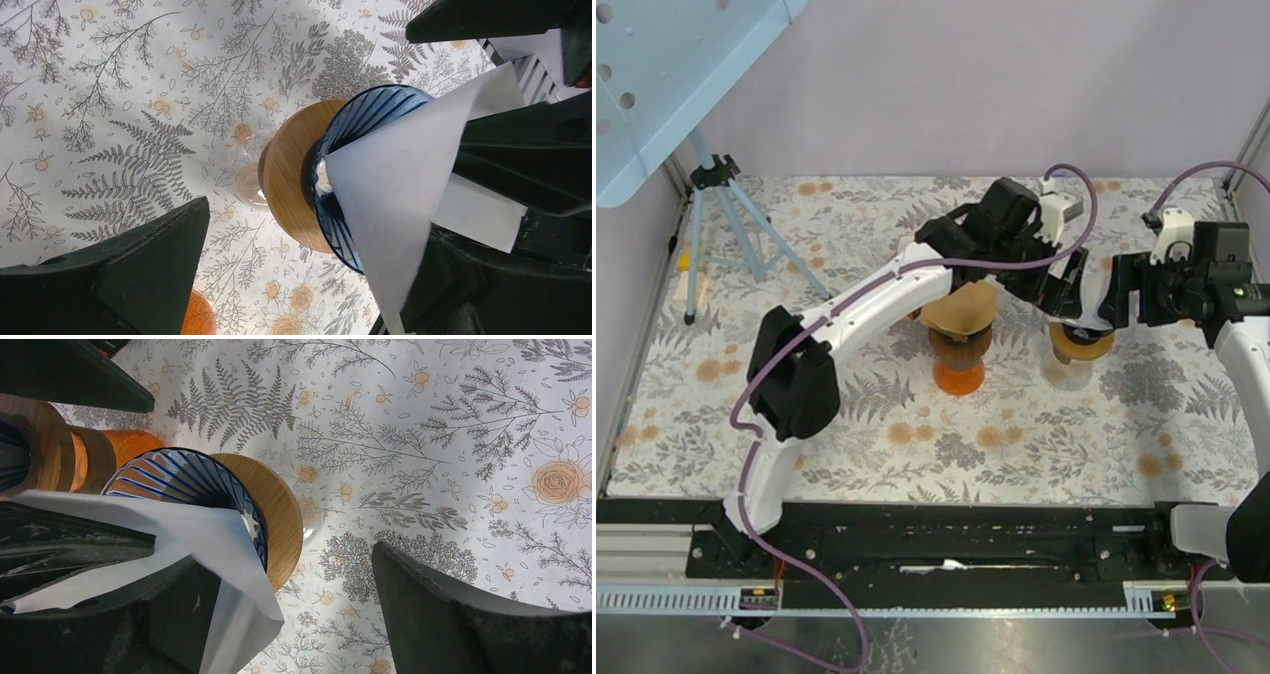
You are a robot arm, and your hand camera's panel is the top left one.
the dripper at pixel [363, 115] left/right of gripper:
Right
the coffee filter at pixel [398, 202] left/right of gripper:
Right
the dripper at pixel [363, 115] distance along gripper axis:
3.7 cm
